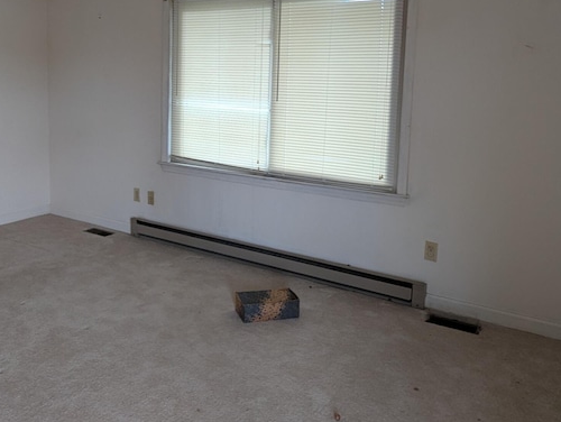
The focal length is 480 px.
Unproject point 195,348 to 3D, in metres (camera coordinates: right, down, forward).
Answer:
(-0.45, 0.67, 2.55)

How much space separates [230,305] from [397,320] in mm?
969

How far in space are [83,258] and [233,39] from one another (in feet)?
6.50

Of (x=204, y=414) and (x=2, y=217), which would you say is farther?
(x=2, y=217)

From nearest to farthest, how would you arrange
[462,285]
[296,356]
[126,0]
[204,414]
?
[204,414] < [296,356] < [462,285] < [126,0]

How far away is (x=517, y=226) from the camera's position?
290 centimetres

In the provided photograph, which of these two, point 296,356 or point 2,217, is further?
point 2,217

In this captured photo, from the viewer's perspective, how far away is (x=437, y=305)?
318cm

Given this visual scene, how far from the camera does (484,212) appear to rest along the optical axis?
2.96 meters

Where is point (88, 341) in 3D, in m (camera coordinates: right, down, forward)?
(-1.00, 0.65, 2.51)

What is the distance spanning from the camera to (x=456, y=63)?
2.82m

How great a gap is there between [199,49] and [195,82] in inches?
10.0

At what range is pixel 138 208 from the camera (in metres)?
4.12

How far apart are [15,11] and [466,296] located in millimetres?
4209

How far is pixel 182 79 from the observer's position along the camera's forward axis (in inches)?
145

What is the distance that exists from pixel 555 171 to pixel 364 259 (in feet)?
3.97

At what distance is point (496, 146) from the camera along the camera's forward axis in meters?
2.85

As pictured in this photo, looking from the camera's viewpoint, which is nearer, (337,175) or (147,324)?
(147,324)

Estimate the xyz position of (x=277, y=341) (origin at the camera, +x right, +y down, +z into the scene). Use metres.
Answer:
(-0.04, 0.66, 2.69)

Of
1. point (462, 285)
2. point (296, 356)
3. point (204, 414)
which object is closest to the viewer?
point (204, 414)

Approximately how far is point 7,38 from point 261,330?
132 inches

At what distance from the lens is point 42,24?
4143mm

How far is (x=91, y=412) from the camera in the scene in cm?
203
